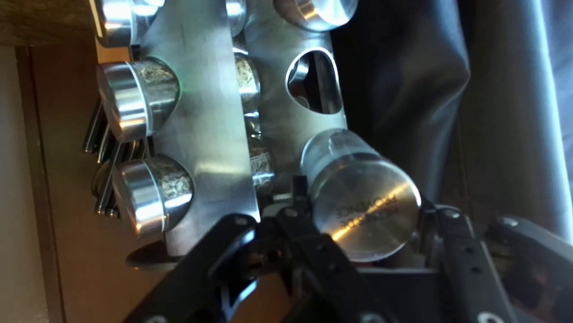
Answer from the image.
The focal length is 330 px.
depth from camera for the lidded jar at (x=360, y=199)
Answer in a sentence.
I'd estimate 137 mm.
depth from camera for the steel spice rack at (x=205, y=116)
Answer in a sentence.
I'd estimate 183 mm.
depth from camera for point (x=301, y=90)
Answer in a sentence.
I'd estimate 207 mm.
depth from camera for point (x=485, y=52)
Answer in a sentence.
I'd estimate 252 mm.
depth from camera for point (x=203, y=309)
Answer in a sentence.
I'd estimate 82 mm.
